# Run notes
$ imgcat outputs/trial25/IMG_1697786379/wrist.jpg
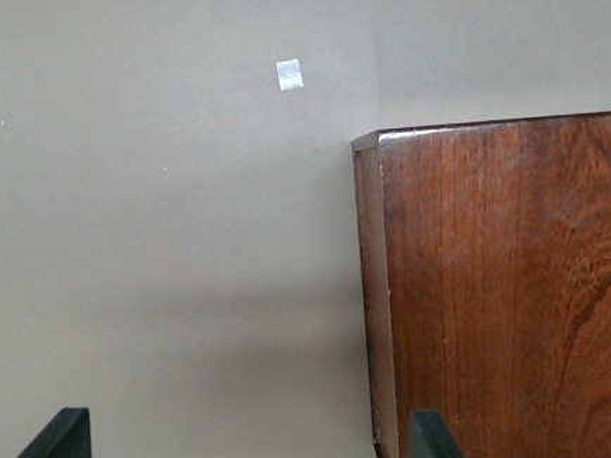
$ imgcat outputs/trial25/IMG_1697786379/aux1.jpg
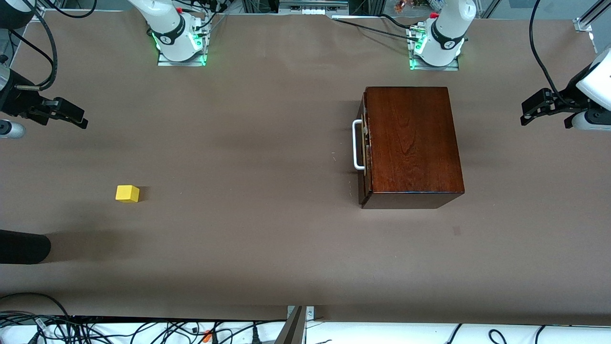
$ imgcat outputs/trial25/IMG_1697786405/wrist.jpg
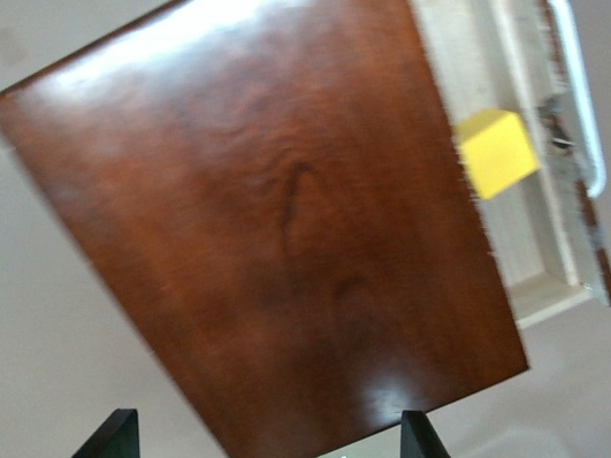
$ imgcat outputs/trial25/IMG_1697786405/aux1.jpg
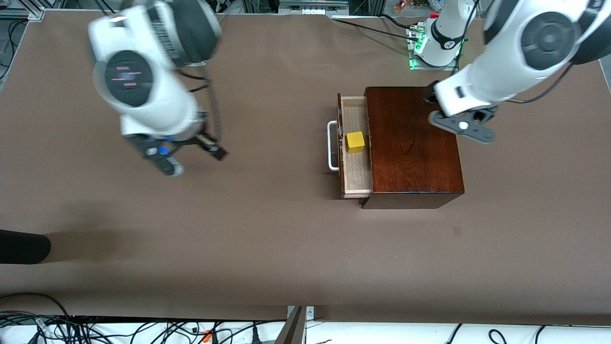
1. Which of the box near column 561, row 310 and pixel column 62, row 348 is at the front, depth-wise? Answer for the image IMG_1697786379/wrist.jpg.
the box near column 561, row 310
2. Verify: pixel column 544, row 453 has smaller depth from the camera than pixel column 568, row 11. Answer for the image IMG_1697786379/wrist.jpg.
yes
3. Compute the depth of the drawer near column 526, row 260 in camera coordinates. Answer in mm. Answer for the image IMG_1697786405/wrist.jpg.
414 mm
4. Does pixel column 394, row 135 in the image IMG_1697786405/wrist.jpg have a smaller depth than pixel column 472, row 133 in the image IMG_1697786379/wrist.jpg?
yes
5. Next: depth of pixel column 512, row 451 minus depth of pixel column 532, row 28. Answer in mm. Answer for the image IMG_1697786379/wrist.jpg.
-161 mm
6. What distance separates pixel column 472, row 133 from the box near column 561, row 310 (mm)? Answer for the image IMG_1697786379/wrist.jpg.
140 mm
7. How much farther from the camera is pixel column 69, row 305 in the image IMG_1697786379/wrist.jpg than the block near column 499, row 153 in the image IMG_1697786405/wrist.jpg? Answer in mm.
233 mm
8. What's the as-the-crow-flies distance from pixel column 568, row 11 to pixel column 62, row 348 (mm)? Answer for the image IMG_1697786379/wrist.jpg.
644 mm
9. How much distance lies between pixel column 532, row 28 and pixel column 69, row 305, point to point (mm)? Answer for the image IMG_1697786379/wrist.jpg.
570 mm
